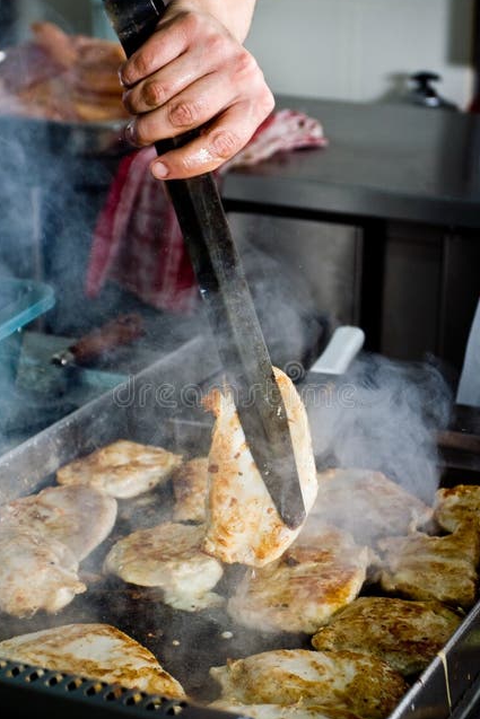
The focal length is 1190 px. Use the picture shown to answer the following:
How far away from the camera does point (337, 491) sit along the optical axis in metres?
2.36

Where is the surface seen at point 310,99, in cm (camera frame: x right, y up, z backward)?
(34, 126, -580)

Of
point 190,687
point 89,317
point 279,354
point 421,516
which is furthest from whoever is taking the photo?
point 89,317

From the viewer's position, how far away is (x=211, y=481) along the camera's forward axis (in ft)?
6.70

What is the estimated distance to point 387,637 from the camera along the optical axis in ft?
6.21

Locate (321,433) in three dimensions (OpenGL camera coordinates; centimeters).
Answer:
(17, -16, -252)

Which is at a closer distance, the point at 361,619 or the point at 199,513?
the point at 361,619

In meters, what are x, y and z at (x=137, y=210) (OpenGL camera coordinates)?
(-0.37, 0.54, -4.33)

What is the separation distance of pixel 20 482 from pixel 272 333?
2.80ft

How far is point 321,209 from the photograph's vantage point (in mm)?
4418

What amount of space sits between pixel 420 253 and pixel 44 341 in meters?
1.91

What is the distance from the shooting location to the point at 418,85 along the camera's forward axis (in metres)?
6.19

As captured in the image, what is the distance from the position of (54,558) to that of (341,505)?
576 millimetres

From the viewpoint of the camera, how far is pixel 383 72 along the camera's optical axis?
6.52 metres

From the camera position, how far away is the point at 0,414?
2479 mm

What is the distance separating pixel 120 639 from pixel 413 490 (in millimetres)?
816

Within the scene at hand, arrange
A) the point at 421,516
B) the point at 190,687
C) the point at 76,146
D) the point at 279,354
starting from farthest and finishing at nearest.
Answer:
1. the point at 76,146
2. the point at 279,354
3. the point at 421,516
4. the point at 190,687

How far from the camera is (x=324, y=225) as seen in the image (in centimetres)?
448

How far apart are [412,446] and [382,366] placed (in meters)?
0.23

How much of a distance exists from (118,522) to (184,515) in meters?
0.14

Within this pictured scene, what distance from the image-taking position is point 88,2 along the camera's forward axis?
7.12 meters

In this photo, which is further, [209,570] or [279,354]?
[279,354]

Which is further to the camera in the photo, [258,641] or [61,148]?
[61,148]
